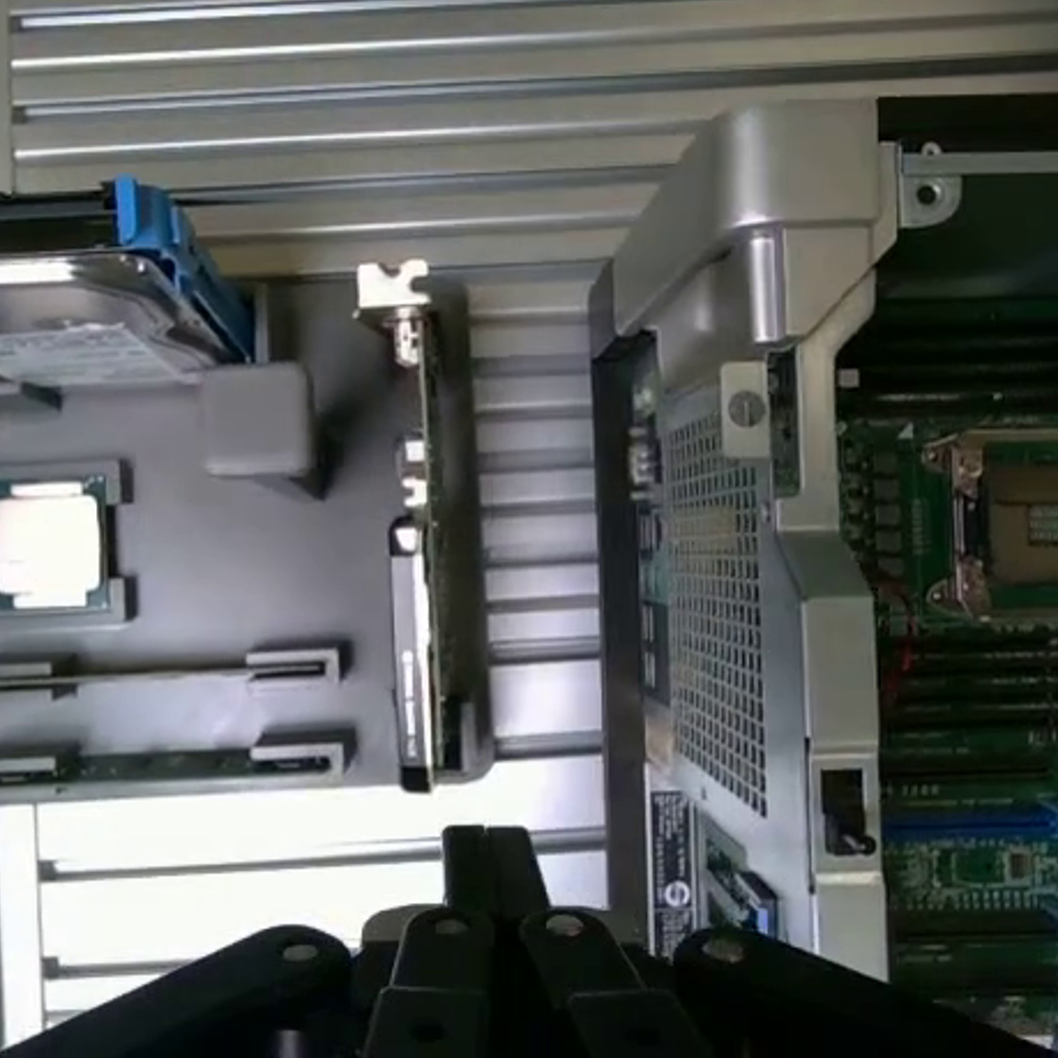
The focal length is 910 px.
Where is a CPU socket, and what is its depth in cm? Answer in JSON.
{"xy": [1049, 503], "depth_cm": 36.0}
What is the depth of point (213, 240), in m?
0.386
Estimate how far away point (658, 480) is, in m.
0.332
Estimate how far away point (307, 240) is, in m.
0.386
